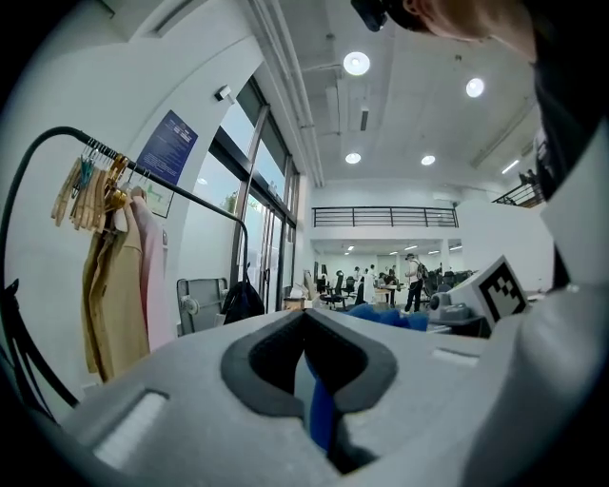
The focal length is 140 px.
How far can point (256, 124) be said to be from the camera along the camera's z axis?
7.193 ft

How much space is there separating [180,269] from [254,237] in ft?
4.435

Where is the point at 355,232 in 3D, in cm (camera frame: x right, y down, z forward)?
(185.7, -30.0, 502.1)

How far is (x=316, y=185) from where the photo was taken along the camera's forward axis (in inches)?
220.41

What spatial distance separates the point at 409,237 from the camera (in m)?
4.669

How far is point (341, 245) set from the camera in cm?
554.1

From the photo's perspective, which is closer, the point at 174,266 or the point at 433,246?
the point at 174,266

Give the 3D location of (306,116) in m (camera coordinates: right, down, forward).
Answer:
(0.068, -3.001, 2.823)

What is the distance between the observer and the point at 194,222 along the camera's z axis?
47.07 inches

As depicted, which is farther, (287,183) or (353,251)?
(353,251)

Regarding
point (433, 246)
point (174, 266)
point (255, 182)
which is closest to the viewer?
point (174, 266)

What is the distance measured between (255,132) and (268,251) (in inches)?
87.78

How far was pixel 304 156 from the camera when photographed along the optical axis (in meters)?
3.989

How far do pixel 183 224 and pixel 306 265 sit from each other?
159.71 inches

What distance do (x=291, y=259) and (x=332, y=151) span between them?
385.4 cm

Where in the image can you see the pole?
[200,198]

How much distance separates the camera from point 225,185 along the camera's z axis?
1648mm

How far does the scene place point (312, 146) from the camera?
12.191 feet
